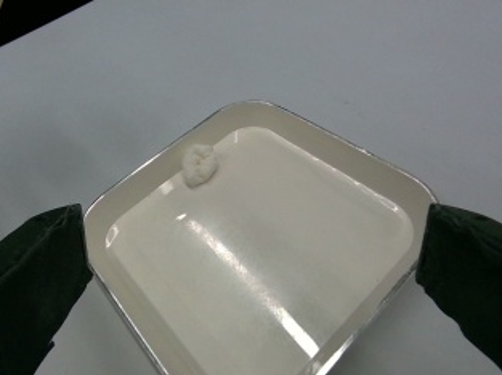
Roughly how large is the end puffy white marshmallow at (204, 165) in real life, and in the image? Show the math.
Physical size ≈ 2.1 cm
Edge pixels: (183, 165), (217, 165)
Size in the image = 217 - 183 = 34 px
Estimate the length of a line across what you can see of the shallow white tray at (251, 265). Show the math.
Physical size ≈ 15.3 cm
Edge pixels: (140, 339), (382, 162)
Size in the image = sqrt((382 - 140)^2 + (339 - 162)^2) = 300 px
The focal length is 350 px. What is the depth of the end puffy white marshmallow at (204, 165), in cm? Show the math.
Distance = focal length * physical size / size in the image = 350 * 2.1 / 34 = 21.6 cm
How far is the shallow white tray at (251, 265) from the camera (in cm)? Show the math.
Distance = focal length * physical size / size in the image = 350 * 15.3 / 300 = 17.9 cm
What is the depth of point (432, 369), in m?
0.139
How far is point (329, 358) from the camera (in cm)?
13.2
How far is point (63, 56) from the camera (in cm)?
37.7
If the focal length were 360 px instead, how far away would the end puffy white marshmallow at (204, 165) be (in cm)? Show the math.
Distance = focal length * physical size / size in the image = 360 * 2.1 / 34 = 22.2 cm
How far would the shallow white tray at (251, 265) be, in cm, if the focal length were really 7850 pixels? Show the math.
Distance = focal length * physical size / size in the image = 7850 * 15.3 / 300 = 400.4 cm
